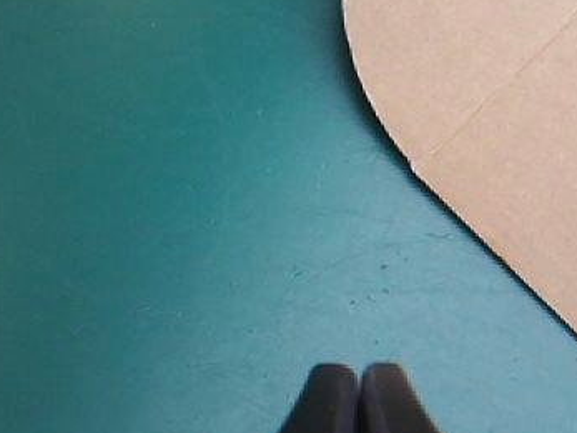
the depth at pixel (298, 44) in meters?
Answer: 0.289
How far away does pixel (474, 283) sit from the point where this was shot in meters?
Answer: 0.257
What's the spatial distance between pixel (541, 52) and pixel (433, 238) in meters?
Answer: 0.079
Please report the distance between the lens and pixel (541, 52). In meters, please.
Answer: 0.282
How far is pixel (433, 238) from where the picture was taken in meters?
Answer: 0.263
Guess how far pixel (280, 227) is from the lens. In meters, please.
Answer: 0.266
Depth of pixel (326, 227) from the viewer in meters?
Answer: 0.266
